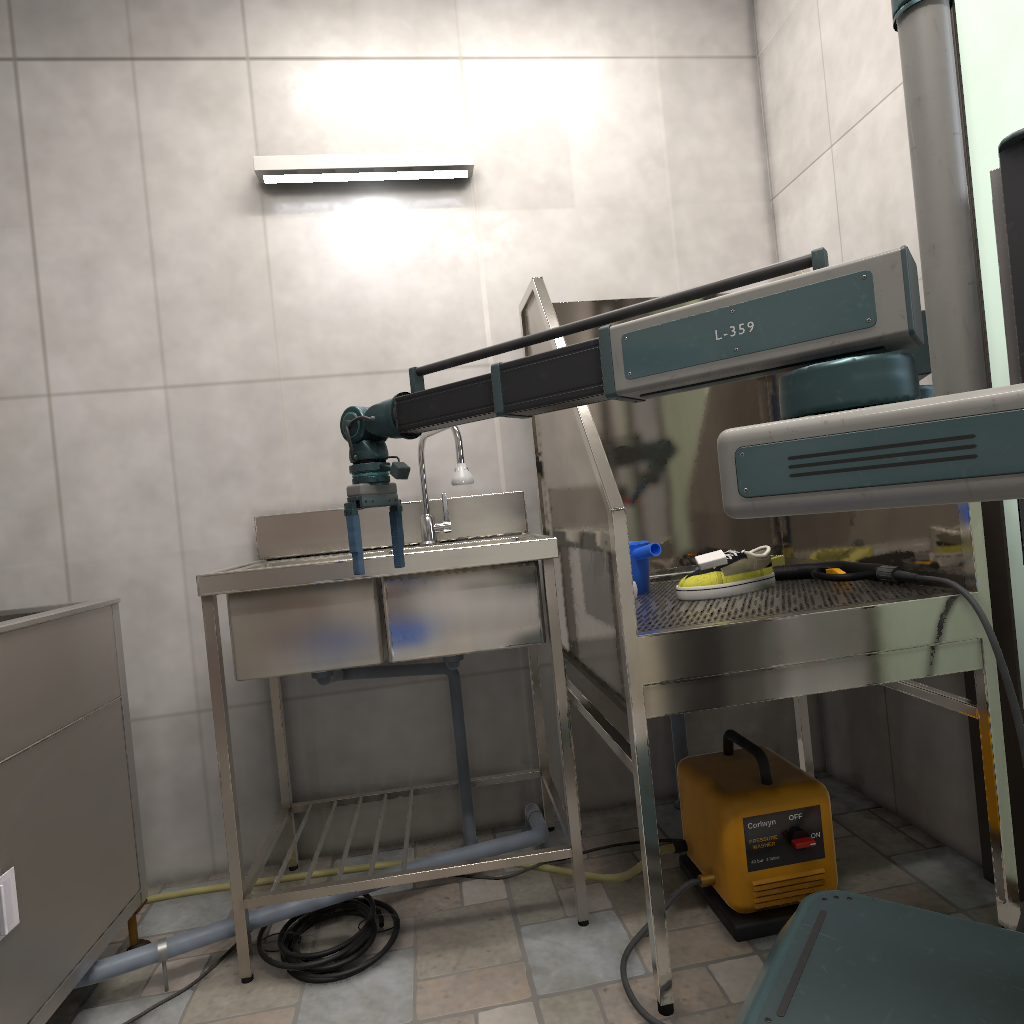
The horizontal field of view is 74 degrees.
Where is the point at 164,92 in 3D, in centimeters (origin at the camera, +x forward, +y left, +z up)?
(185.5, 95.8, 115.7)

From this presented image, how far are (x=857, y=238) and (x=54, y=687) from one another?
209.2cm

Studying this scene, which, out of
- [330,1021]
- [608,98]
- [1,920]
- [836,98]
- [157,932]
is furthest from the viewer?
[608,98]

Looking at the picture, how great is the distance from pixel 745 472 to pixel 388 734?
5.109ft

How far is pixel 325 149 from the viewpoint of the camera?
191.5cm

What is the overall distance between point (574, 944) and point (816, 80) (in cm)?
223.4

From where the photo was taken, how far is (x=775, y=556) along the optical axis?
1.876 m

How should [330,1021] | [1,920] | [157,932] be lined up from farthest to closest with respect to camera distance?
[157,932] > [330,1021] > [1,920]

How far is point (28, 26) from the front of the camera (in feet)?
5.932

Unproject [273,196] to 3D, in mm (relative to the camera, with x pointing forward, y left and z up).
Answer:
(1893, 671, 888)

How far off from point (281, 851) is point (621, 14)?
2650 millimetres

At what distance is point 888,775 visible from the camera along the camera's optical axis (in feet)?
5.979

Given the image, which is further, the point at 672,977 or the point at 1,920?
the point at 672,977

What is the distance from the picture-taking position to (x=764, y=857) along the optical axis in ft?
4.524

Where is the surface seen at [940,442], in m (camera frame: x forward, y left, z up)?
(0.546, -0.348, 0.056)

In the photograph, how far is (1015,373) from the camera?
27.99 inches

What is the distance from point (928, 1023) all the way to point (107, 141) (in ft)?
8.195

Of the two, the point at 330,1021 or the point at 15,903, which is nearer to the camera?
the point at 15,903

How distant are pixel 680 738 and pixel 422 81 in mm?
2054

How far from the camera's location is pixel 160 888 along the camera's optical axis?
180.7cm

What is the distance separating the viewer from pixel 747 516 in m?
0.650

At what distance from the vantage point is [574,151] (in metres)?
2.018

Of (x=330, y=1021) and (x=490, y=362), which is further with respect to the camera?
(x=490, y=362)
